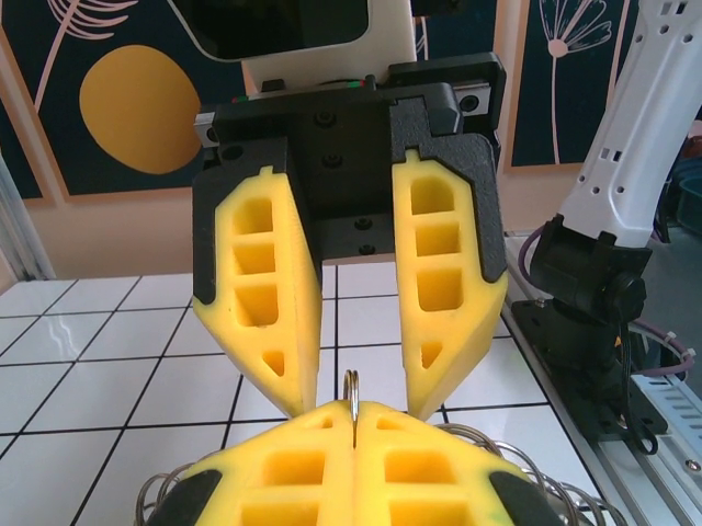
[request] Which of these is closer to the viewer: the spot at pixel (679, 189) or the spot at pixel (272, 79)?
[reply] The spot at pixel (272, 79).
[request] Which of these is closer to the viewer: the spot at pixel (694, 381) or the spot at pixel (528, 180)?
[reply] The spot at pixel (694, 381).
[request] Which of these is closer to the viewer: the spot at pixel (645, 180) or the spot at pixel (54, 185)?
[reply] The spot at pixel (645, 180).
